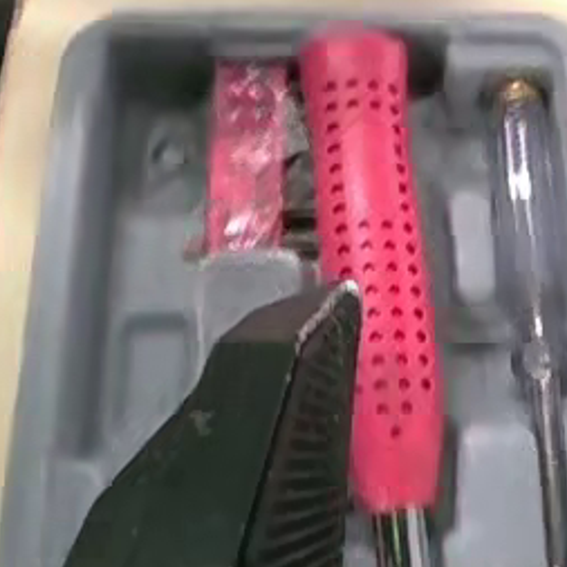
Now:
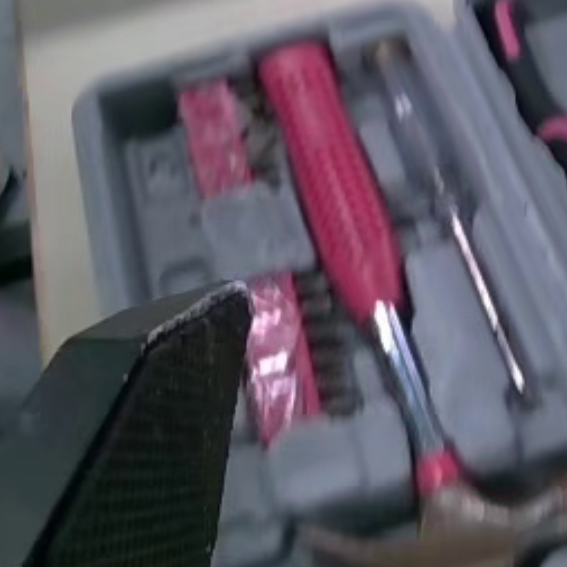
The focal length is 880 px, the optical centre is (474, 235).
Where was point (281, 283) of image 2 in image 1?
hidden
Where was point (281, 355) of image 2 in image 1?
hidden
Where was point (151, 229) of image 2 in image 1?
[134, 252]
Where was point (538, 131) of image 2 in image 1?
out of view
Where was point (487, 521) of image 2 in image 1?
out of view
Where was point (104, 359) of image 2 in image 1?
on the gripper
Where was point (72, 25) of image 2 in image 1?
out of view
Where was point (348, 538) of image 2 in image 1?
out of view
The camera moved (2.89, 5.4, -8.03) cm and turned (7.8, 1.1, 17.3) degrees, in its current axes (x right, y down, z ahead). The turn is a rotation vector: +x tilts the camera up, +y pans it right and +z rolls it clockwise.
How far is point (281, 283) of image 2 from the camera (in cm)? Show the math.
In image 1: hidden, so can't triangulate
Depth: about 24.4 cm
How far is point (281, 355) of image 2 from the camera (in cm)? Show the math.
In image 1: hidden, so can't triangulate
Depth: about 22.9 cm
